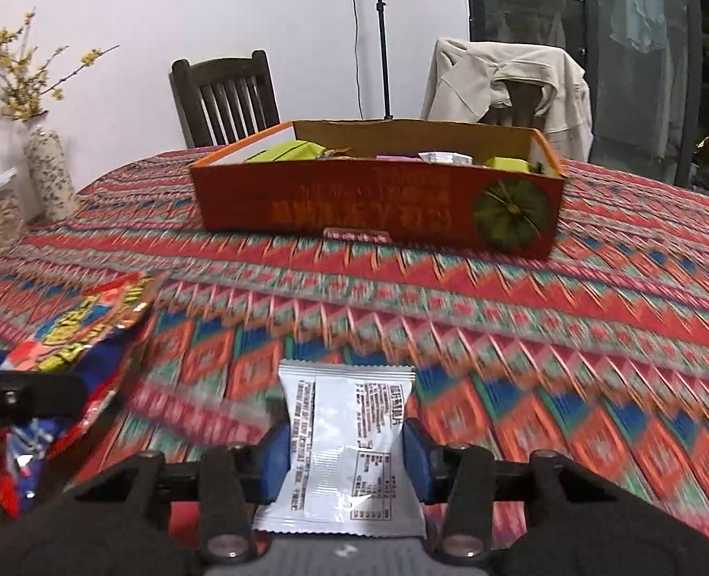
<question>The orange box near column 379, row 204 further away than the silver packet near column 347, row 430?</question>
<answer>Yes.</answer>
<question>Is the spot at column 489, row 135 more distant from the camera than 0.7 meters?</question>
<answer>No.</answer>
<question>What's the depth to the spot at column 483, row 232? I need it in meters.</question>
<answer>Roughly 0.288 meters from the viewpoint.</answer>
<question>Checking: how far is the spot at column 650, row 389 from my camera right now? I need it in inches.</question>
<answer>Around 6.6 inches.</answer>
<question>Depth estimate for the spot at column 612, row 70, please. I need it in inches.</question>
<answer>Close to 65.1 inches.</answer>
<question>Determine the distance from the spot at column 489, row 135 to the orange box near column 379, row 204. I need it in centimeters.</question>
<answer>23.2 centimeters</answer>
